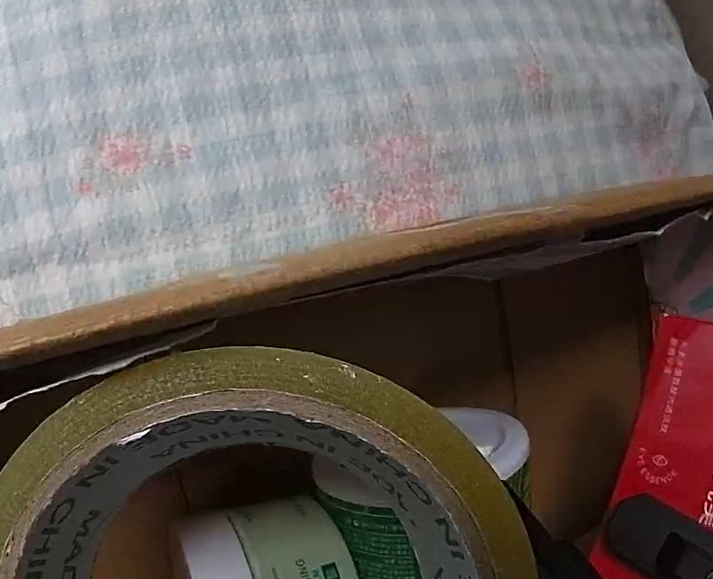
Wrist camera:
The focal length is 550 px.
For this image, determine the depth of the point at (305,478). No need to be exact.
Roughly 18 centimeters
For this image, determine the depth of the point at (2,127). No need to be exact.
Roughly 15 centimeters
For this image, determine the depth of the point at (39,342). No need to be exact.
Roughly 7 centimeters
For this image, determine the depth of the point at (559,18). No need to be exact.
Roughly 24 centimeters
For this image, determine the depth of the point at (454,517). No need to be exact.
Roughly 8 centimeters
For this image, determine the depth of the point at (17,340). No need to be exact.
Roughly 7 centimeters
